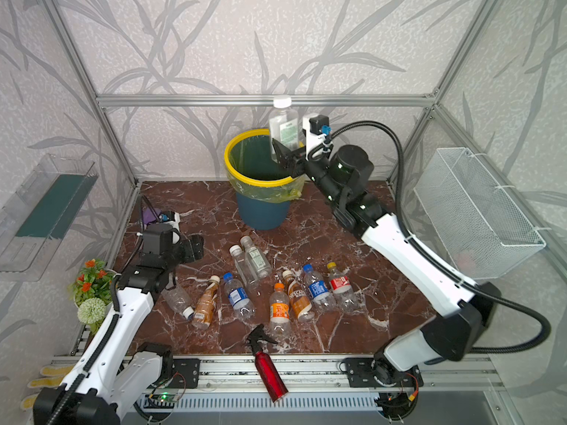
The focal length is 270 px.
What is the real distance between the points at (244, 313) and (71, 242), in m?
0.595
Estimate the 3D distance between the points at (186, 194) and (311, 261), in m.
0.604
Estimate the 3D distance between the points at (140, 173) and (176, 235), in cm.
73.4
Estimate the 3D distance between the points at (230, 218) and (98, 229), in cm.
49.4
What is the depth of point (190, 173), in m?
1.264
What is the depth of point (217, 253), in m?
1.009
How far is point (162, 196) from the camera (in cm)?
118.6
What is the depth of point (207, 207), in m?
1.151
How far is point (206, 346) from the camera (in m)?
0.802
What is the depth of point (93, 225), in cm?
98.7
